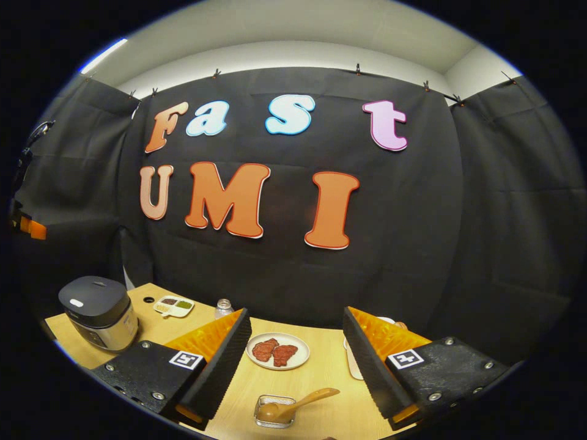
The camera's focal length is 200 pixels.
Work out how far pixel (253, 183) is from the camera's viewpoint.
(1) 0.33 m
(2) 1.60 m
(3) 3.50 m
(4) 0.73 m
=> 4
Quick one: depth of pixel (347, 104)?
(1) 0.67 m
(2) 0.44 m
=> 1
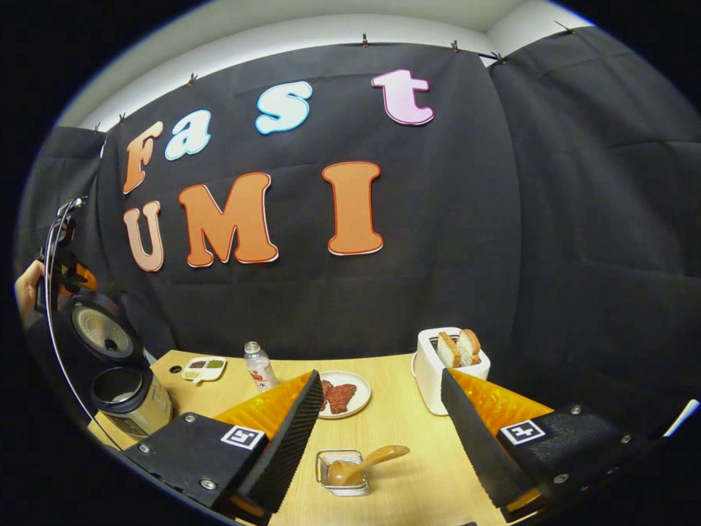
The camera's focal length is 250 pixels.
Work out how far the white toaster at (433, 379) is from the camera's viewpoint.
(1) 0.21 m
(2) 0.45 m
=> 2
Quick one: depth of pixel (330, 180)?
(1) 0.40 m
(2) 0.71 m
=> 2
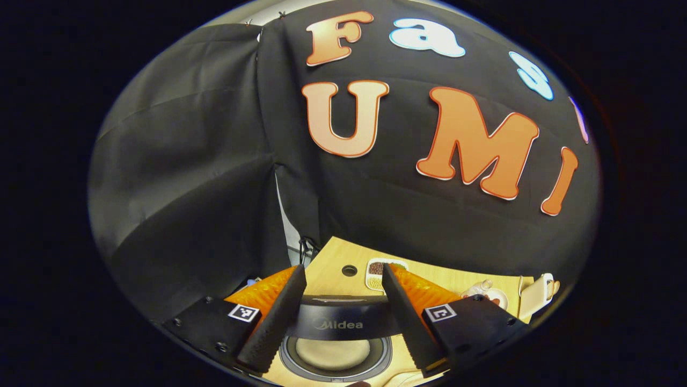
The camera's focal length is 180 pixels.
Work out how far pixel (275, 218) is from the camera's viewpoint.
(1) 1.99 m
(2) 1.39 m
(3) 0.68 m
(4) 0.97 m
=> 4
Quick one: depth of the divided dish at (375, 267)?
(1) 0.57 m
(2) 0.28 m
(3) 0.07 m
(4) 0.14 m
=> 1
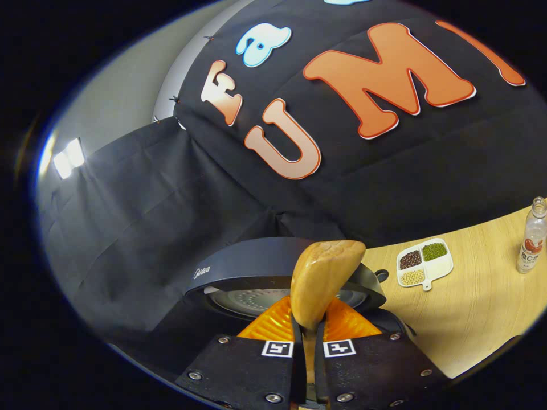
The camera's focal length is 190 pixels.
Work out how far the cooker lid at (259, 279) is from the camera's viewpoint.
(1) 0.12 m
(2) 0.02 m
(3) 0.03 m
(4) 0.06 m
=> 1
Quick one: depth of the wooden spoon at (322, 285)?
(1) 0.04 m
(2) 0.08 m
=> 2
